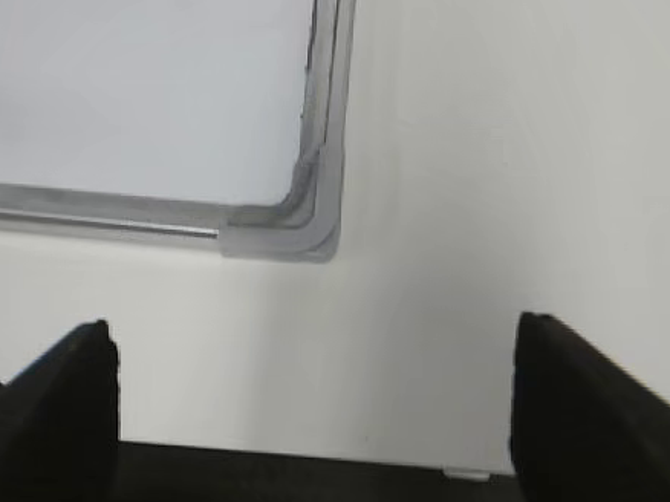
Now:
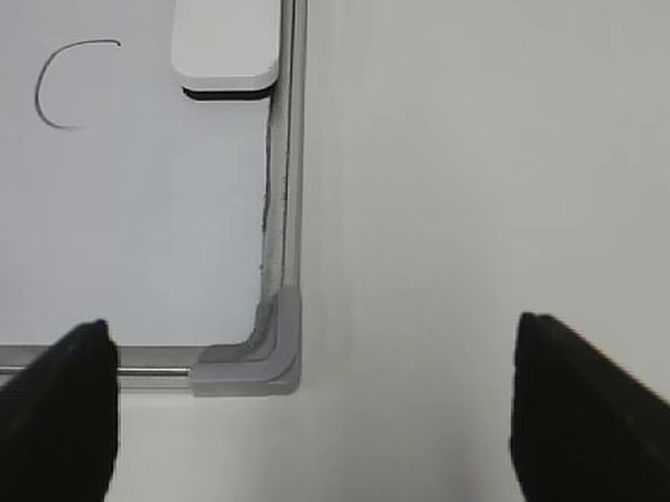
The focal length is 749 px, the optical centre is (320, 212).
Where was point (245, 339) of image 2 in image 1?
[280, 199]
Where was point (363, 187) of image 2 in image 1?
[426, 22]
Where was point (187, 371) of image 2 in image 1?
[215, 233]
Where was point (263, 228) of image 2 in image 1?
[307, 69]
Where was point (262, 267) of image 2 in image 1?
[302, 117]
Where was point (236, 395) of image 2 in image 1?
[266, 259]
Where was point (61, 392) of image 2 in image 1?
on the gripper
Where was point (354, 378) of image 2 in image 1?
[396, 251]
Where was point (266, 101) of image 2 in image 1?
out of view
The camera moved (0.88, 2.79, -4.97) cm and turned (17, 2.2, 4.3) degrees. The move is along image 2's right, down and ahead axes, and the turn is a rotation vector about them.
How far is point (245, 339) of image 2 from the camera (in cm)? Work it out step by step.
In image 1: (280, 199)
Lens distortion: small
Corrected for the turn = (280, 199) rotated by (-17, -2.2, -4.3) degrees = (256, 431)
Disparity in y = 431 - 339 = 92 px
Pixels from centre = 431 - 212 = 219 px
Depth = (focal length * move down - pixels from centre * move ahead) / disparity = (749 * 2.79 - 219 * (-4.97)) / 92 = (2089.71 - (-1088.43)) / 92 = 3178.14 / 92 = 34.5 cm
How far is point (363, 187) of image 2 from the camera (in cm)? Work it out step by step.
In image 1: (426, 22)
Lens distortion: small
Corrected for the turn = (426, 22) rotated by (-17, -2.2, -4.3) degrees = (388, 242)
Disparity in y = 242 - 187 = 55 px
Pixels from centre = 242 - 212 = 30 px
Depth = (focal length * move down - pixels from centre * move ahead) / disparity = (749 * 2.79 - 30 * (-4.97)) / 55 = (2089.71 - (-149.1)) / 55 = 2238.81 / 55 = 40.7 cm
